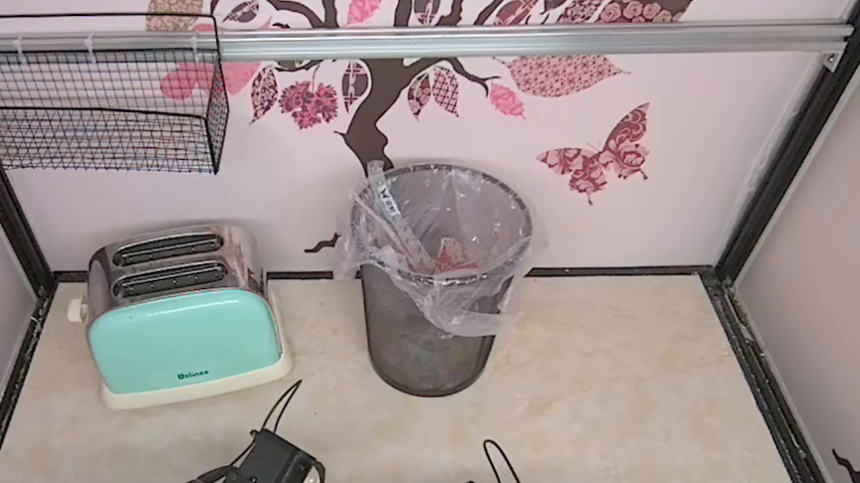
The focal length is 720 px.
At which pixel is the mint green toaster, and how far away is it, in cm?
(179, 313), 94.2 cm
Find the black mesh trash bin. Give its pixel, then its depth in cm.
(440, 249), 109.6 cm
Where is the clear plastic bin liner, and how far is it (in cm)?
(461, 238), 105.9 cm
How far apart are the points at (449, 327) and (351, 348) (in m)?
0.256
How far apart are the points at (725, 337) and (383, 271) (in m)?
0.634
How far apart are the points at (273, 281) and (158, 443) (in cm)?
35.9
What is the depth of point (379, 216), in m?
0.971
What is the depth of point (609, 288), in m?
1.233
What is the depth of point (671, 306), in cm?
121.4
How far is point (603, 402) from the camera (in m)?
1.080
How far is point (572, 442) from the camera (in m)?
1.027
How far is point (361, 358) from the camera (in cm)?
112.0
